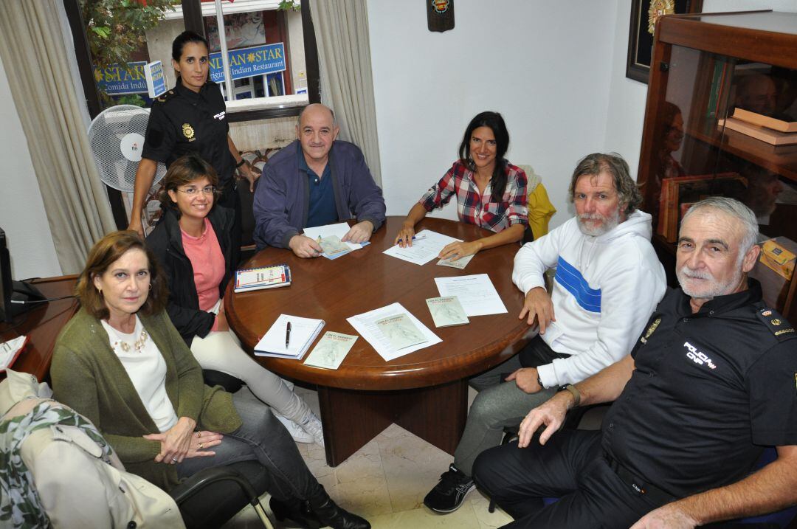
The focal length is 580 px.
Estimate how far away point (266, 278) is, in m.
2.508
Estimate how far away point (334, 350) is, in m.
2.012
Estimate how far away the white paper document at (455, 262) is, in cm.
261.1
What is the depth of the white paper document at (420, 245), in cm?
277.3
